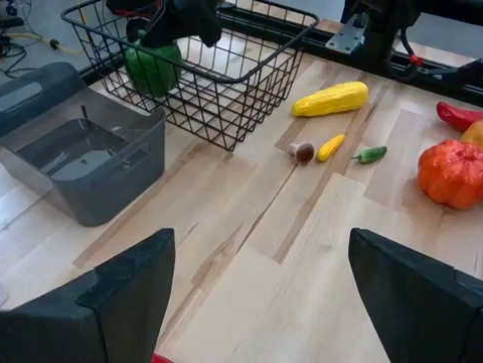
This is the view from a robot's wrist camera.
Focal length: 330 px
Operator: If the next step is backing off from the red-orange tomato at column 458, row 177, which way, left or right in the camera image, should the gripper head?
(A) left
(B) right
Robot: (A)
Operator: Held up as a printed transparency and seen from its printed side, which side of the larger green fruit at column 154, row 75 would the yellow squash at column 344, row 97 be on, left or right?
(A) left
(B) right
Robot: (B)
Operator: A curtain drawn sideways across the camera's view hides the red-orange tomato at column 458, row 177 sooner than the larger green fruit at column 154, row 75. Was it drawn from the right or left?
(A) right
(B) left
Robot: (A)
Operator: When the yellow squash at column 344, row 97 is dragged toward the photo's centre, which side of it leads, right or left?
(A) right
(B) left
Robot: (B)
